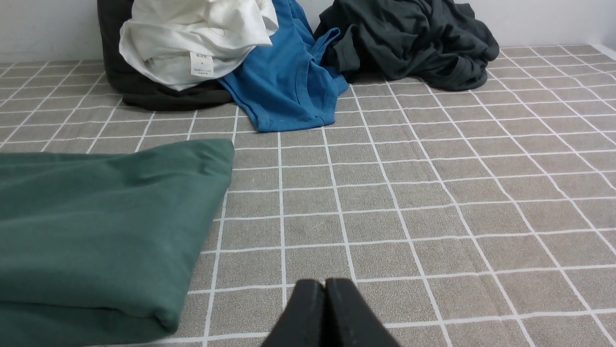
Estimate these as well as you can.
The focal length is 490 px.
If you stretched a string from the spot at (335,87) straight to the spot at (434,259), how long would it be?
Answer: 28.4 centimetres
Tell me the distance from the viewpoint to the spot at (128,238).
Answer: 32.8 centimetres
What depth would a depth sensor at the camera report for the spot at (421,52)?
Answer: 63.7 centimetres
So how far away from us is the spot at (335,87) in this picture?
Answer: 57.7 centimetres
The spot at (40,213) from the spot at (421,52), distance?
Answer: 47.6 centimetres
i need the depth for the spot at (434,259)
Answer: 35.3 centimetres
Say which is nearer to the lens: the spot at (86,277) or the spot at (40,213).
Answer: the spot at (86,277)
